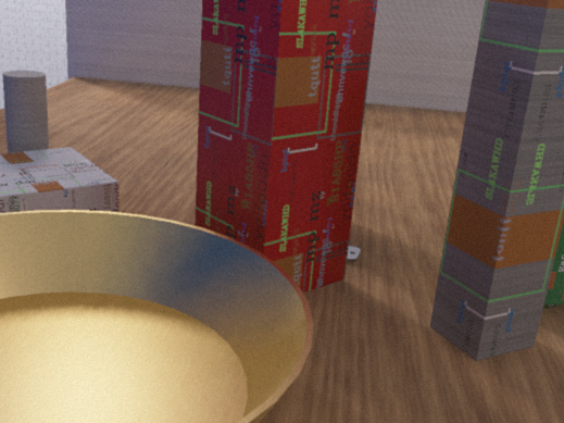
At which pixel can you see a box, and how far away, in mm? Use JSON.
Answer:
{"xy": [517, 159], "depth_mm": 342}

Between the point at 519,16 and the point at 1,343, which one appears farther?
the point at 1,343

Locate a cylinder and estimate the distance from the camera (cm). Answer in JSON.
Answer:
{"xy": [25, 110], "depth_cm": 57.8}

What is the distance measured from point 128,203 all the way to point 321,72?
23.8cm

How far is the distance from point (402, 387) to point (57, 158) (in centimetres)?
35.3

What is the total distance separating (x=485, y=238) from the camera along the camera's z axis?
0.365 meters

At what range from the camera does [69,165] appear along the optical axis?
0.556m

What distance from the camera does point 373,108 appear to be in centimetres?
100.3

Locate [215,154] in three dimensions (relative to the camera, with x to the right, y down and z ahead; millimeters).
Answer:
(-40, -34, 427)

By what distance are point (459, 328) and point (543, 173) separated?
3.79 inches

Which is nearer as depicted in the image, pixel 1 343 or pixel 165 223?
pixel 1 343

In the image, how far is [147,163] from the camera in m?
0.674

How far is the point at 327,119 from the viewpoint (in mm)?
407

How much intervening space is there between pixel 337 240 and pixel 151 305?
0.403 feet

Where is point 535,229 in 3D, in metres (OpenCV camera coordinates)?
(0.130, 0.010, 0.366)

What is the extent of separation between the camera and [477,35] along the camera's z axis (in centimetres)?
98.9

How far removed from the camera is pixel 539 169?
35.2cm

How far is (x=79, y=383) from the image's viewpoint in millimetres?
328
